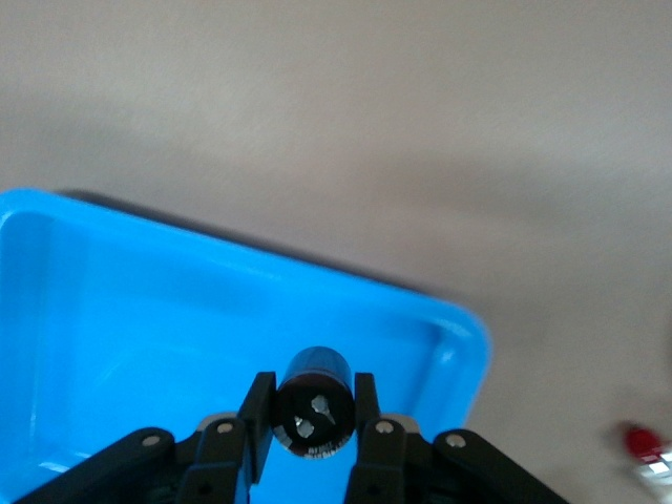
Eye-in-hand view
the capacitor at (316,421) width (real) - 3 cm
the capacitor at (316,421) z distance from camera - 14 cm
